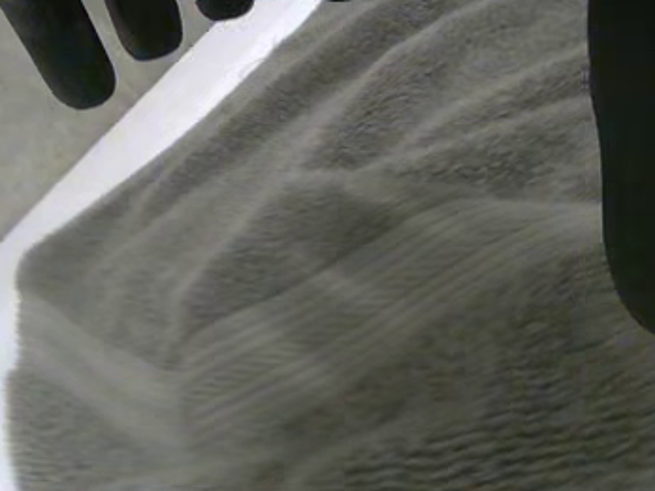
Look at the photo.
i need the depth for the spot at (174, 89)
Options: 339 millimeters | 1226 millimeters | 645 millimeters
645 millimeters
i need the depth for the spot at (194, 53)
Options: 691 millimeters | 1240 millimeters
691 millimeters
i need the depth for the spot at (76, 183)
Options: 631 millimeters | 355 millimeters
631 millimeters
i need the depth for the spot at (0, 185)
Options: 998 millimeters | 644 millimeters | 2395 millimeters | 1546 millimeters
644 millimeters
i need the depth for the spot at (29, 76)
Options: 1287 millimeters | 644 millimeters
644 millimeters
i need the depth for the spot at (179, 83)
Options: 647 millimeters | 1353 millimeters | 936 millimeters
647 millimeters
